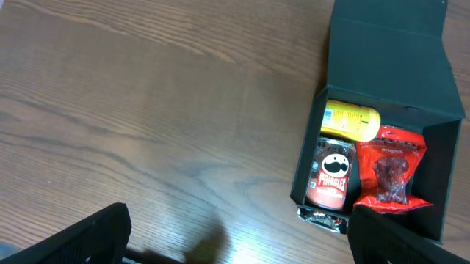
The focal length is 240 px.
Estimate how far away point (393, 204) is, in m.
0.353
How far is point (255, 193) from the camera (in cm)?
42.4
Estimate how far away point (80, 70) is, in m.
0.473
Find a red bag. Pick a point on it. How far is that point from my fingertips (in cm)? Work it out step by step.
Where the fingertips would meet: pixel (233, 216), depth: about 9.5 cm
Red bag: pixel (391, 155), depth: about 37.3 cm
Ahead = object depth - fingertip depth = 37.3 - 9.5 = 27.8 cm
Right of the fingertips: about 24.5 cm
Down from the fingertips: about 0.3 cm
Total distance = sqrt(ahead^2 + right^2 + down^2) = sqrt(27.8^2 + 24.5^2 + 0.3^2) = 37.1 cm
